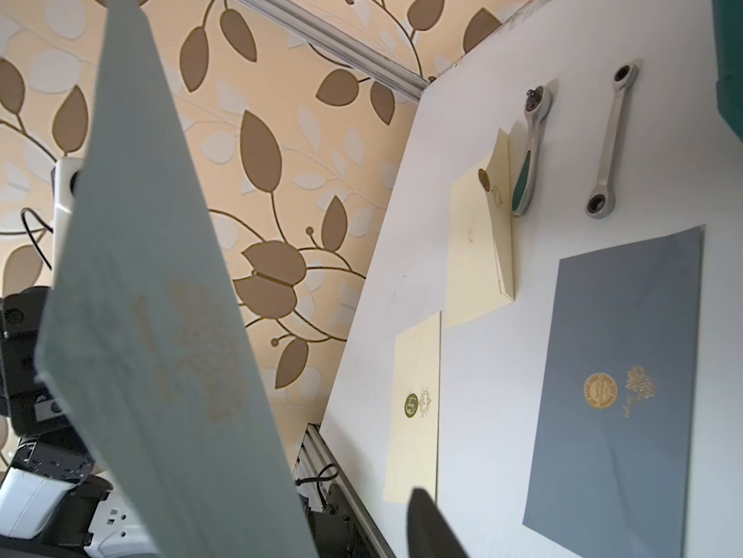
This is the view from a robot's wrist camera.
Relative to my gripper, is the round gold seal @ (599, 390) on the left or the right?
For the round gold seal @ (599, 390), it's right.

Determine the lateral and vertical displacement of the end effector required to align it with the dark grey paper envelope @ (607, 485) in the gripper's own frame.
Move the gripper 7.7 inches right and 5.7 inches down.

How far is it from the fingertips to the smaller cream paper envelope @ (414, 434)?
Distance is 17.1 inches.

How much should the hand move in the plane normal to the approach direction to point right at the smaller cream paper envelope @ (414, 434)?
Shift 4.4 inches right and 11.2 inches down.

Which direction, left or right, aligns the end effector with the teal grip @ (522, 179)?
Right, I think.

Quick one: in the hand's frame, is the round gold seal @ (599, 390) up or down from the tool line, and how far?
In the tool frame, the vertical correction needed to align with the round gold seal @ (599, 390) is 4.2 inches down.

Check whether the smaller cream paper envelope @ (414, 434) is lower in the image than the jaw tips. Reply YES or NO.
NO.

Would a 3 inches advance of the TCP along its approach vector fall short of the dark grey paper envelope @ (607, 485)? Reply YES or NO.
YES

